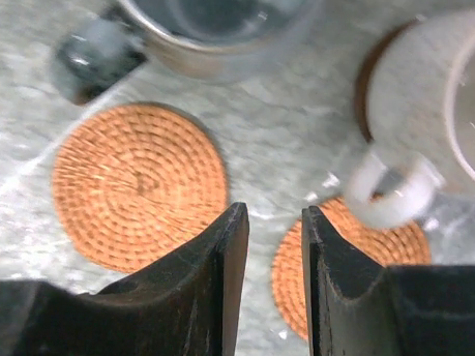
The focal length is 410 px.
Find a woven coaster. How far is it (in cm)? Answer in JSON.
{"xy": [141, 181], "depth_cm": 23.2}
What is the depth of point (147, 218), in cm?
23.6
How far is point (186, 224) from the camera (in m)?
0.240
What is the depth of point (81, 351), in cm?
4.0
